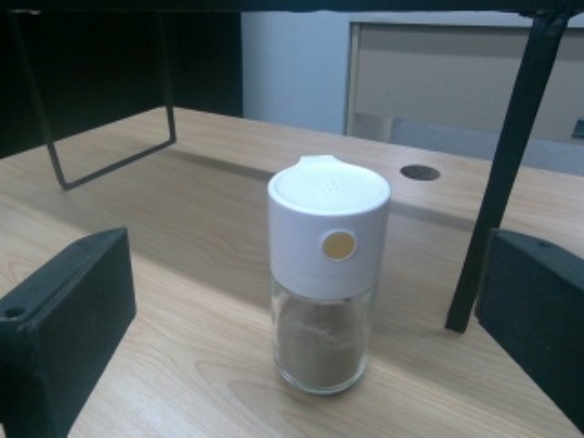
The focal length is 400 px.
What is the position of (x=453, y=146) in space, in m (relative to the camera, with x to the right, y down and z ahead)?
(0.800, -0.359, 2.019)

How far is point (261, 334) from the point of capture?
34.9 cm

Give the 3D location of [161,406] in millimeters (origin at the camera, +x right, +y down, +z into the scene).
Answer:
(-96, 137, 284)

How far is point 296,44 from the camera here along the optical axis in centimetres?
194.0

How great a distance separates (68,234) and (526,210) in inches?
23.55

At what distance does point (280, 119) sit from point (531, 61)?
200.3cm

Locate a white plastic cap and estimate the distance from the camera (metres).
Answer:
(329, 281), 0.237 metres

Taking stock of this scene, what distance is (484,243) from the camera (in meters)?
0.303

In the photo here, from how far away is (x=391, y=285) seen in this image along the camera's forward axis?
1.346 feet

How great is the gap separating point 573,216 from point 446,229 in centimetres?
17.8

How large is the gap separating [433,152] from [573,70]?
113.6 centimetres

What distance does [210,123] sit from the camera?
0.876 metres

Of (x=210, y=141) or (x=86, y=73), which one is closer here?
(x=210, y=141)

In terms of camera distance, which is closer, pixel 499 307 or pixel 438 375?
pixel 499 307

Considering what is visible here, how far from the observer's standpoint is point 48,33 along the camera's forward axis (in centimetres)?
109.8

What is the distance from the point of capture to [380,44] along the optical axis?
1.767 metres

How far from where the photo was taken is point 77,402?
0.221 feet

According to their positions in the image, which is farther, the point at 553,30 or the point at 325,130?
the point at 325,130
